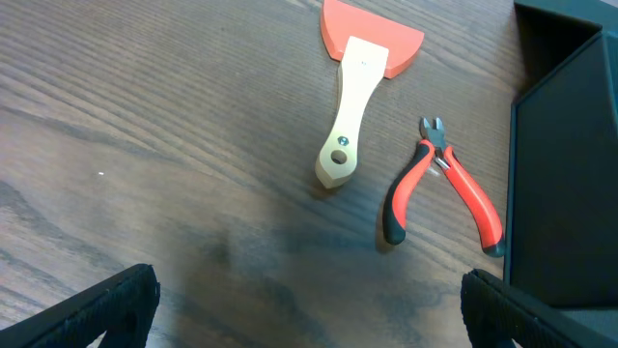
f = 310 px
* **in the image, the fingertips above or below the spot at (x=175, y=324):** above
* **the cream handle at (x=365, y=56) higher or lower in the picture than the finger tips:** higher
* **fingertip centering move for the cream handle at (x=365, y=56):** 4.2cm right, then 4.8cm up
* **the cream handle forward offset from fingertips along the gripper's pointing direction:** 18.7cm
